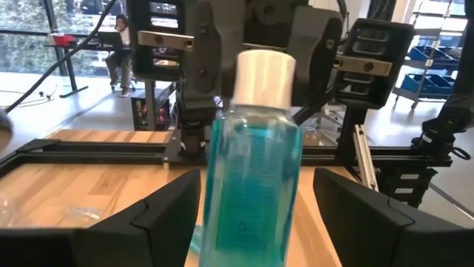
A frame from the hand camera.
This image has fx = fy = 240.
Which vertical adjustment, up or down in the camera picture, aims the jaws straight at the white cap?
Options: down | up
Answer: up
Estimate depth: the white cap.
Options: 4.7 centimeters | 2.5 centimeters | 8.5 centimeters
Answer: 8.5 centimeters
